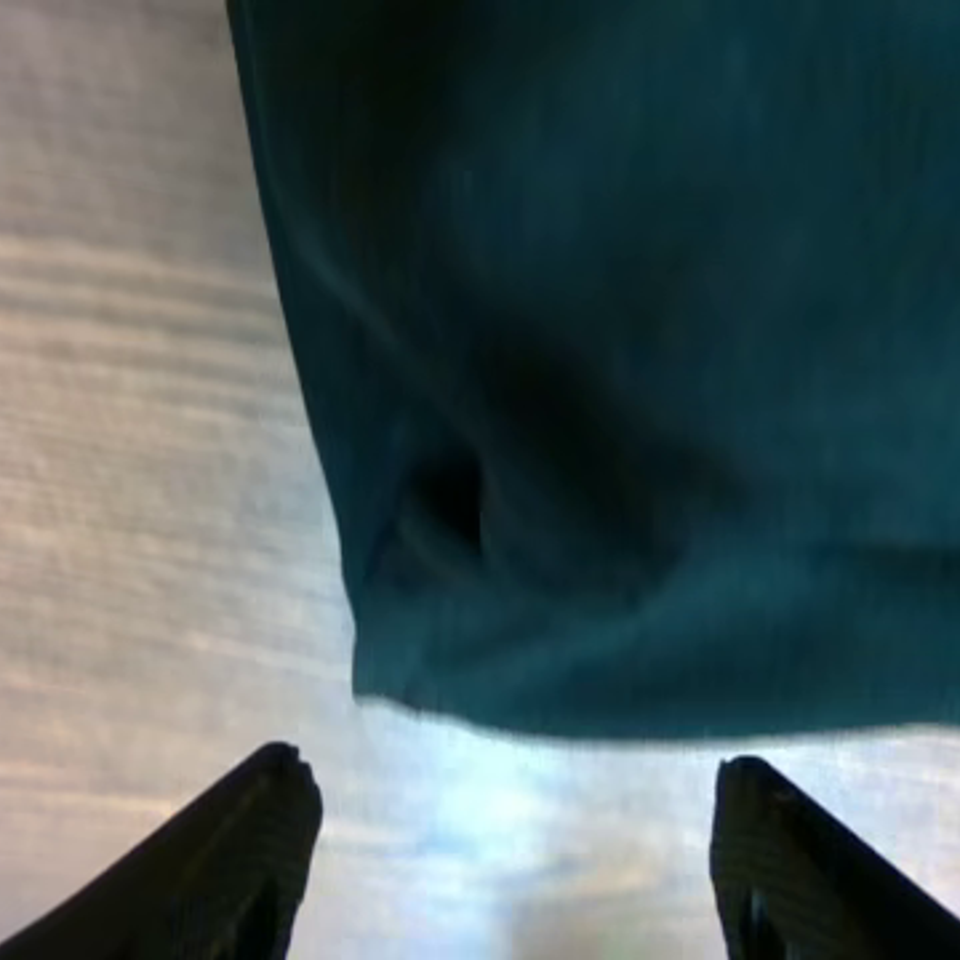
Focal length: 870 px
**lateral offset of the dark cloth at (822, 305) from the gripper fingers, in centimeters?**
4.9 centimeters right

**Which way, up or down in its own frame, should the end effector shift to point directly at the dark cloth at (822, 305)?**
up

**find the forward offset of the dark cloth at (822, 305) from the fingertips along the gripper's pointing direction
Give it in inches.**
2.5 inches

